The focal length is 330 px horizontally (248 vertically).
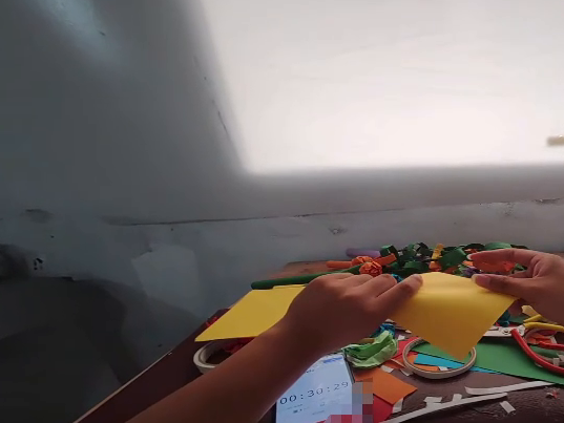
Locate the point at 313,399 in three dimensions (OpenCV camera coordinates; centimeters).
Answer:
(1.8, 22.5, 28.9)

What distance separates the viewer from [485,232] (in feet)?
2.264

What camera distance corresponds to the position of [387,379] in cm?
29.7

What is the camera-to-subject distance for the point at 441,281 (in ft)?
0.944

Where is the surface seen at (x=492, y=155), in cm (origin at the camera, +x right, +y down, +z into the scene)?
(42.3, -17.8, 64.3)

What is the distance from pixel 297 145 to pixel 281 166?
2.63 inches

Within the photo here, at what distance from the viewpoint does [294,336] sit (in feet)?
0.916

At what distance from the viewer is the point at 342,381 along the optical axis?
305mm

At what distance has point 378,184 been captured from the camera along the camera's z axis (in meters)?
0.750

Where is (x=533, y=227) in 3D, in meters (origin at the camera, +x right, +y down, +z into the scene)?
(0.559, 0.029, 0.643)

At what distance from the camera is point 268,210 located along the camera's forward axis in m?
0.843

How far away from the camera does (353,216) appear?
0.786 m

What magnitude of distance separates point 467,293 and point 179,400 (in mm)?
244

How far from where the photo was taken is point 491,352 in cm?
28.6
